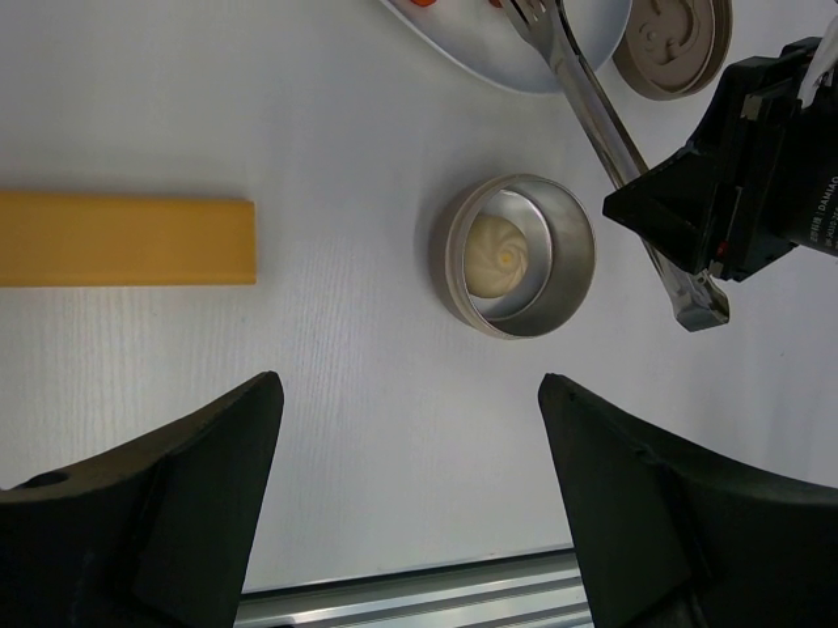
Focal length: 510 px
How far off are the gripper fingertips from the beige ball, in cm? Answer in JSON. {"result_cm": 21.9}
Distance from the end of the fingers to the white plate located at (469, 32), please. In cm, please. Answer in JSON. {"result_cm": 29.8}
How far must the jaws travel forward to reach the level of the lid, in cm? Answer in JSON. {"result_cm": 36.2}
